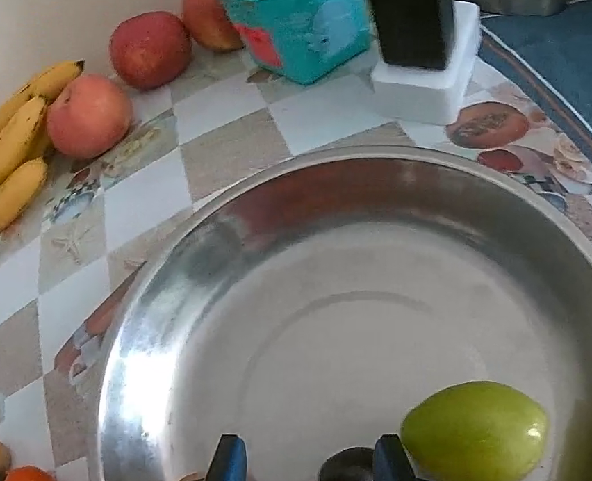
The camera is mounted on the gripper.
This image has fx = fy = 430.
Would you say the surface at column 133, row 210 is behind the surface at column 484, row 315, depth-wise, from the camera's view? yep
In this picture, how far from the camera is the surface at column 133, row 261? 24.9 cm
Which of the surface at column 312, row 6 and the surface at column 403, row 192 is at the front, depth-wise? the surface at column 403, row 192
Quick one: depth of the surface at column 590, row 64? 23.7 cm
